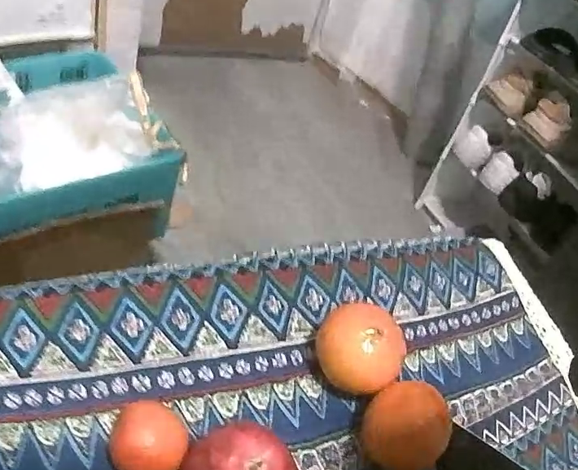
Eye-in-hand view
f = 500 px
**Point (487, 376) nearer to the lens than point (102, 416)?**
no

**Tell me the distance between the camera and point (24, 221). Give it in cm. No need to be exact. Tell me briefly.**
43 centimeters.

**Would you say point (203, 77) or point (19, 372) is farther from the camera? Tell me briefly.**
That would be point (203, 77).

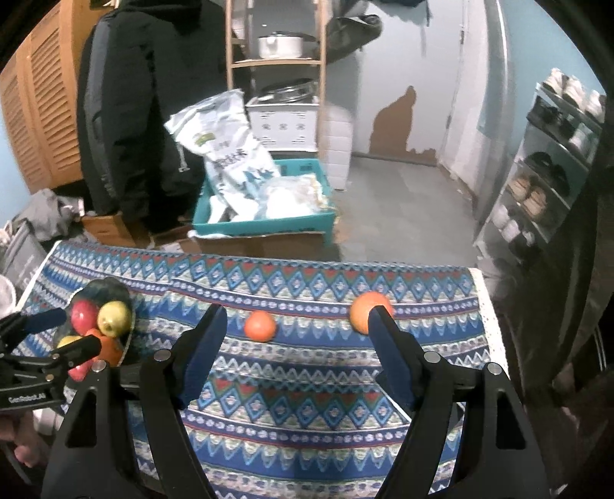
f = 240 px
**Point (364, 411) nearer to the lens than point (331, 171)?**
yes

**Tell me the distance between the camera and point (232, 78). Give it in cm. No need to be exact. Tell me briefly.**
58 centimeters.

**Would you say point (179, 139) or point (347, 323) is farther from the camera? Tell me briefly.**
That would be point (179, 139).

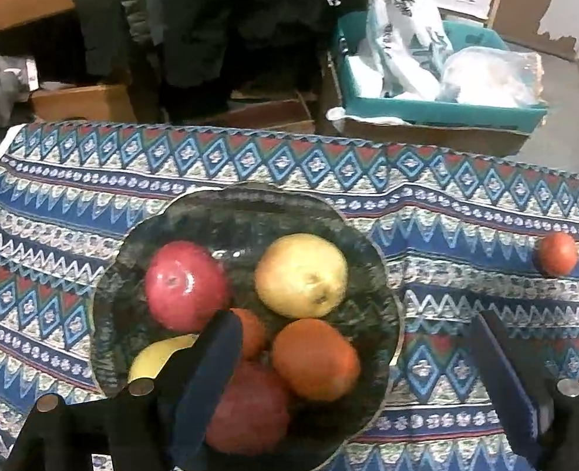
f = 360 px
**Point (343, 169) nearer to the lens than point (134, 253)?**
no

**Tell me the distance between the camera and point (521, 388). Give it in cm. No need to be exact. Tell me briefly.**
7 centimeters.

**Would you say point (569, 266) or point (70, 133) is farther from the camera? Tell me briefly.**
That would be point (70, 133).

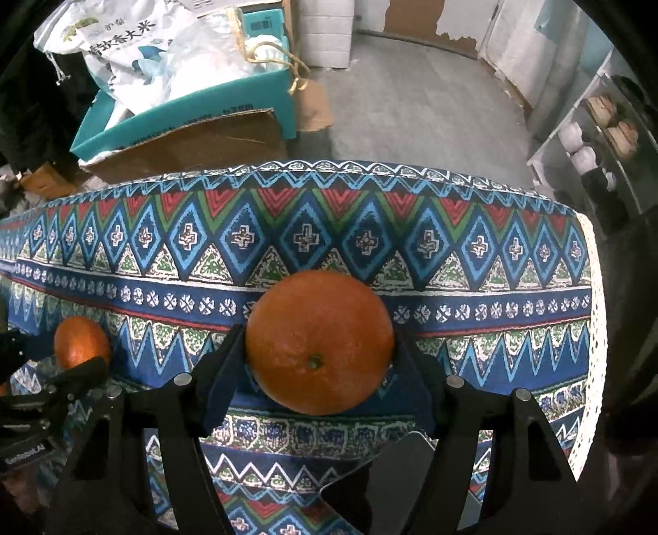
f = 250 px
**Point (326, 149) nearer to the lens than point (230, 242)?**
no

**Tell me the distance between the camera and point (470, 302). Give it in cm. No need to be exact. Tell me briefly.**
14 centimeters.

**Would you say point (490, 119) or point (429, 441) is farther from the camera? Tell me briefly.**
That would be point (490, 119).

